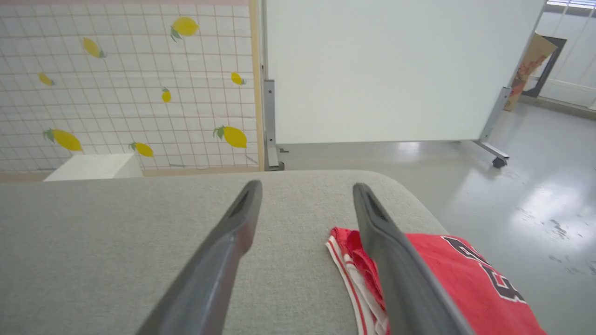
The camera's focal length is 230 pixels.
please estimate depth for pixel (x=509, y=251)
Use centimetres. about 71.8 centimetres
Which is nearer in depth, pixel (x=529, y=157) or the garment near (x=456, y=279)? the garment near (x=456, y=279)
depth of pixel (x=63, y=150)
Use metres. about 0.814 metres
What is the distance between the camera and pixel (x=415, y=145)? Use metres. about 1.309 metres
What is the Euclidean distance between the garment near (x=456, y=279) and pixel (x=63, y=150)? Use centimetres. about 119.4 centimetres
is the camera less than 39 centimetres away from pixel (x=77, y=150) no
